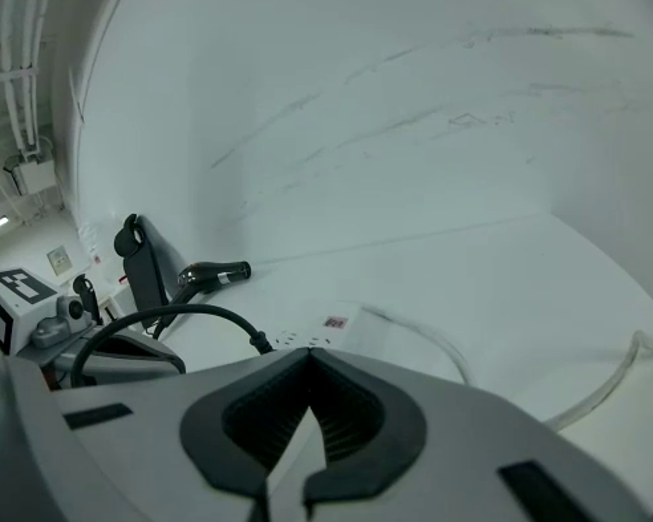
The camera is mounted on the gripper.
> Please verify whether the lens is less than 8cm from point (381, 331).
no
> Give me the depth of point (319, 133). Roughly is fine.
33cm
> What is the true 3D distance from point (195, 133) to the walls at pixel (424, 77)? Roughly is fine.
54cm
